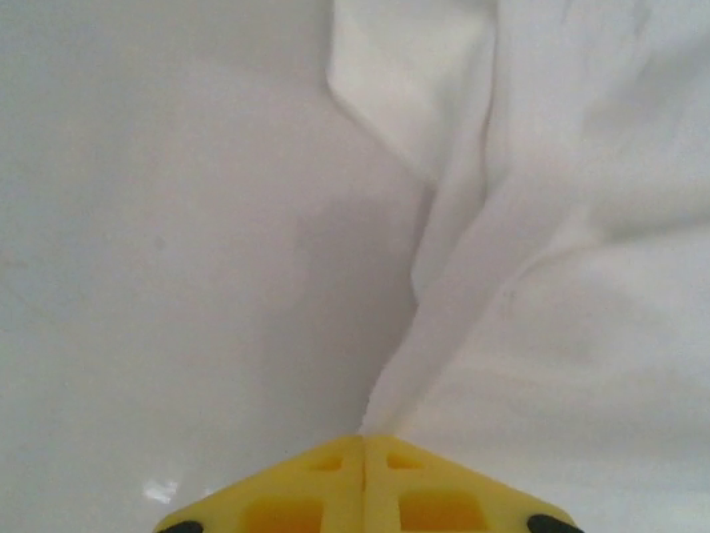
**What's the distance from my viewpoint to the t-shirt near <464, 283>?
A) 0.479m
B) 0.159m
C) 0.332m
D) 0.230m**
B

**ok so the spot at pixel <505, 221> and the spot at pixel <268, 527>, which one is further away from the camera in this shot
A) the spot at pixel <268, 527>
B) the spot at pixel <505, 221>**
B

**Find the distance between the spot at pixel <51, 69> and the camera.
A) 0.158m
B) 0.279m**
A

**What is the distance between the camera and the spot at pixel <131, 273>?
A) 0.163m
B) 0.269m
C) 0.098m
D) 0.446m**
A

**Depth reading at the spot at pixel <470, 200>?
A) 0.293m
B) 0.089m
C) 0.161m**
C

